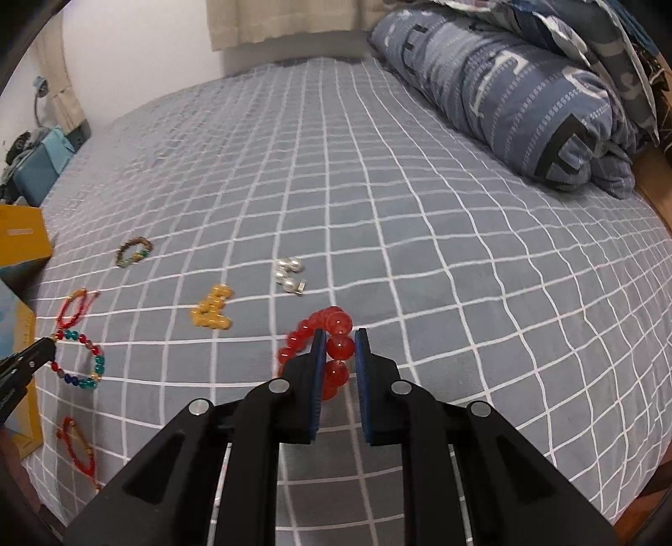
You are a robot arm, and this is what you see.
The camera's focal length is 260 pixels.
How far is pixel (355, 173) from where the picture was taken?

The camera is 321 millimetres from pixel (355, 173).

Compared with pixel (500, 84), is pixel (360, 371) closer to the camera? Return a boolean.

True

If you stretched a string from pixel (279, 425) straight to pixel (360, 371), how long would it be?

Approximately 38 millimetres.

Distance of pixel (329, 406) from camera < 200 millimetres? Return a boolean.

True

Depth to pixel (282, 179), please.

Roughly 323 millimetres from the viewpoint.

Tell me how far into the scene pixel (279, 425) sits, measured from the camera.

Depth: 62 millimetres.

